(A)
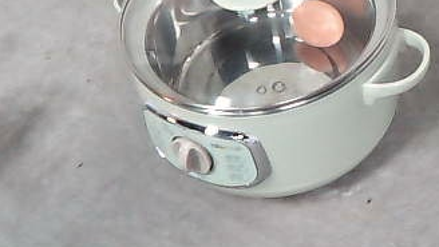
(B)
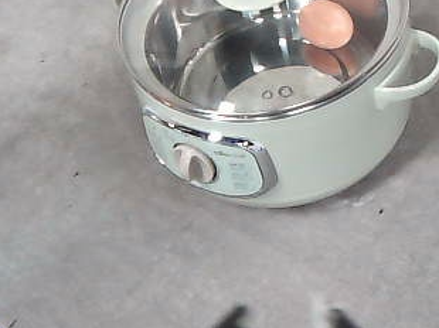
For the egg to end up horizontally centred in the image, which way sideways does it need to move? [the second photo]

Left

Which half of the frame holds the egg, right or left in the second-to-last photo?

Right

